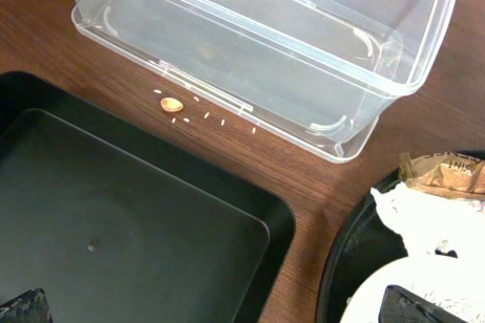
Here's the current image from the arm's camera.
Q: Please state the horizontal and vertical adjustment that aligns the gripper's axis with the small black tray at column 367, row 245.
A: To center the small black tray at column 367, row 245 on the tool axis, the gripper moves 12.8 centimeters to the right and 10.2 centimeters down.
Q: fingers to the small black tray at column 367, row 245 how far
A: From the end effector fingertips to the small black tray at column 367, row 245 it is 23.5 centimeters.
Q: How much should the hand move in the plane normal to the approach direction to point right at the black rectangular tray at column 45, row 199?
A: The in-plane displacement from the gripper axis to the black rectangular tray at column 45, row 199 amounts to 14.2 centimeters to the left and 6.2 centimeters down.
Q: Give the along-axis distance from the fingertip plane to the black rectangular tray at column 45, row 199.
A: In the pointing direction, the distance still to close between the jaws and the black rectangular tray at column 45, row 199 is 17.5 centimeters.
